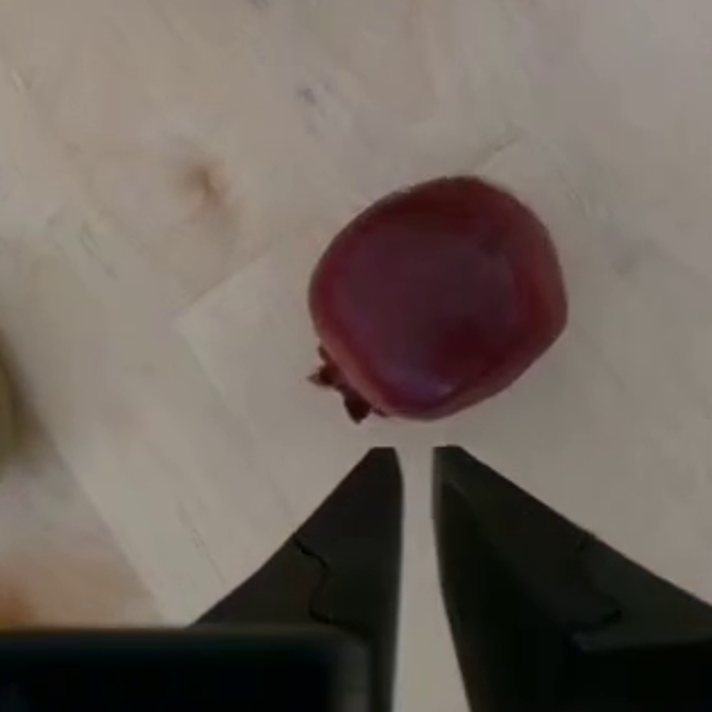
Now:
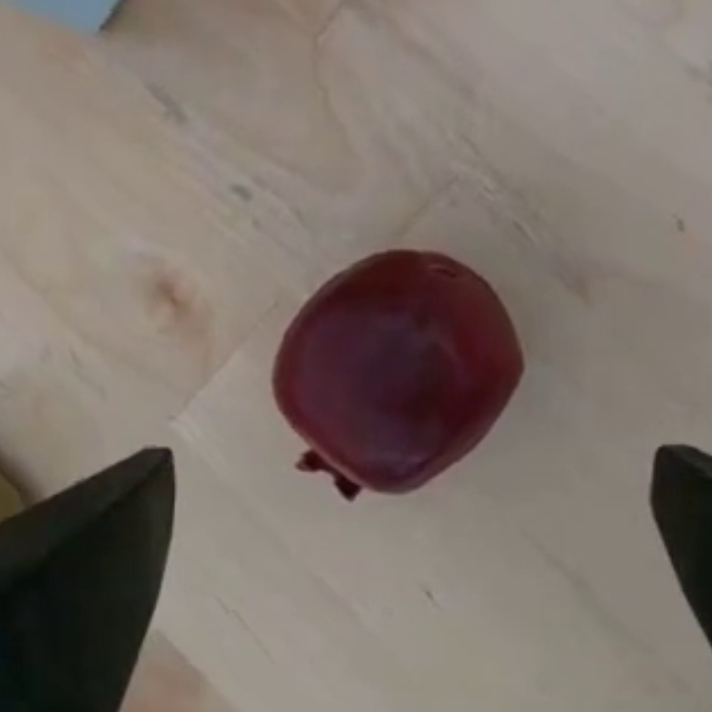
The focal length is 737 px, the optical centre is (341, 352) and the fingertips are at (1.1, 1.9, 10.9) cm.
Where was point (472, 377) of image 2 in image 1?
[520, 317]
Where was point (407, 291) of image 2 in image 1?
[477, 216]
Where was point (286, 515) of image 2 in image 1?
[274, 435]
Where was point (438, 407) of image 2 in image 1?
[477, 341]
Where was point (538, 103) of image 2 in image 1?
[630, 72]
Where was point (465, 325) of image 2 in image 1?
[525, 263]
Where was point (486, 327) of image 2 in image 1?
[544, 270]
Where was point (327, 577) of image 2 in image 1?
[303, 505]
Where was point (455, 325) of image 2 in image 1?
[515, 261]
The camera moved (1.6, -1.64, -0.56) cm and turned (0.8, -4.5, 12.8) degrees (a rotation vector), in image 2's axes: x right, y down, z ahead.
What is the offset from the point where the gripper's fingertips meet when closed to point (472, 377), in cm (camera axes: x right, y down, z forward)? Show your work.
Same point in image 1: (520, 317)
Lens distortion: small
Corrected for the turn = (520, 317) rotated by (-0.8, 4.5, -12.8) degrees = (570, 280)
Disparity in x = 570 − 472 = 98 px
Pixels from centre = 570 − 341 = 229 px
Depth = (focal length × move right − pixels from centre × move ahead) / disparity = (737 × 1.6 − 229 × (-0.56)) / 98 = (1179.2 − (-128.24)) / 98 = 1307.44 / 98 = 13.3 cm
Right of the camera = (x − centre x) × depth / focal length = (472 − 341) × 13.3 / 737 = 2.4 cm
Down from the camera = (y − centre y) × depth / focal length = (377 − 352) × 13.3 / 737 = 0.5 cm
From the fingertips = (right, down, depth) − fingertips = (2.4, 0.5, 13.3) − (1.1, 1.9, 10.9) = (1.3, -1.4, 2.4) cm
Between the fingers? no
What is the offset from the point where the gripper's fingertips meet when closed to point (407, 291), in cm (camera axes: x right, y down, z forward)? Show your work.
Same point in image 1: (477, 216)
Lens distortion: small
Corrected for the turn = (477, 216) rotated by (-0.8, 4.5, -12.8) degrees = (504, 191)
Disparity in y = 191 − 291 = -100 px
Pixels from centre = 191 − 352 = -161 px
Depth = (focal length × move down − pixels from centre × move ahead) / disparity = (737 × (-1.64) − (-161) × (-0.56)) / (-100) = (-1208.68 − 90.16) / (-100) = -1298.84 / (-100) = 13.0 cm
Right of the camera = (x − centre x) × depth / focal length = (407 − 341) × 13.0 / 737 = 1.2 cm
Down from the camera = (y − centre y) × depth / focal length = (291 − 352) × 13.0 / 737 = -1.1 cm
From the fingertips = (right, down, depth) − fingertips = (1.2, -1.1, 13.0) − (1.1, 1.9, 10.9) = (0.1, -3.0, 2.1) cm
Between the fingers? no
